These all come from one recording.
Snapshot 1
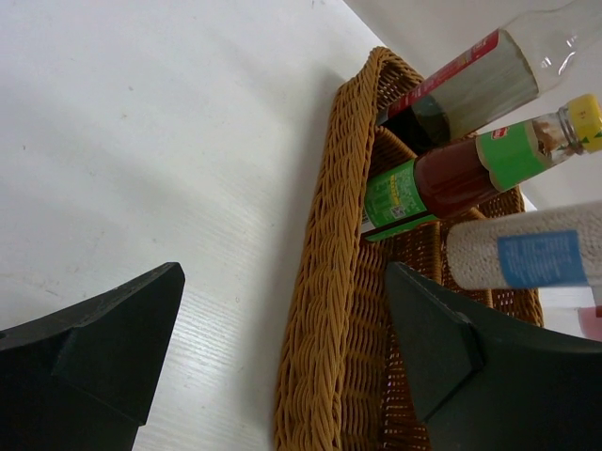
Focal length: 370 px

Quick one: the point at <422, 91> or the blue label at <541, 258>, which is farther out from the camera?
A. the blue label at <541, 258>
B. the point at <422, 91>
B
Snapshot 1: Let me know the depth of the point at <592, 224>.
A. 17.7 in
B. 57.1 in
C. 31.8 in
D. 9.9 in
D
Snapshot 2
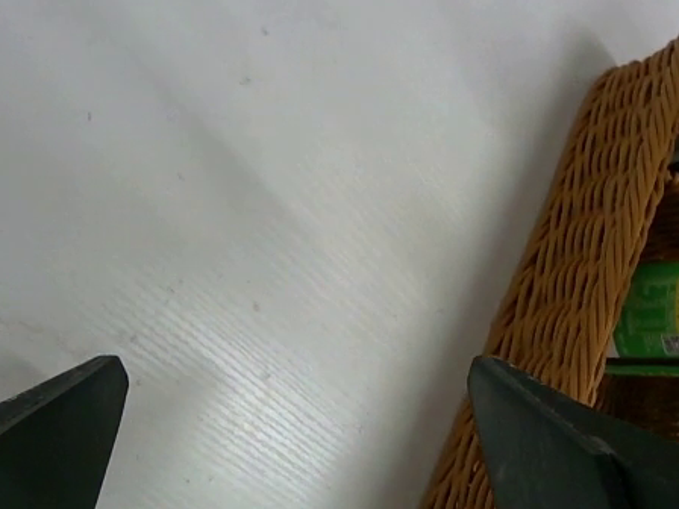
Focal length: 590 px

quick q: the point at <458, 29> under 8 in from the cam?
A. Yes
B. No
B
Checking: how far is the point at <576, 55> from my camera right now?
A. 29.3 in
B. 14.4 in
B
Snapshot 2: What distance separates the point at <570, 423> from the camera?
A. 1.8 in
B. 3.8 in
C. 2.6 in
B
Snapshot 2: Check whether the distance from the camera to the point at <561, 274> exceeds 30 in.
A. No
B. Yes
A
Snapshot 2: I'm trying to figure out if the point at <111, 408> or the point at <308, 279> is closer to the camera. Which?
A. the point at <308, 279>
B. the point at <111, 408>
B
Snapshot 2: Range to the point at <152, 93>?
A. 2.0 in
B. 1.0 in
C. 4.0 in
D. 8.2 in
D
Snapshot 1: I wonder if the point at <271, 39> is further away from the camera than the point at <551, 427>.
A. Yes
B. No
A
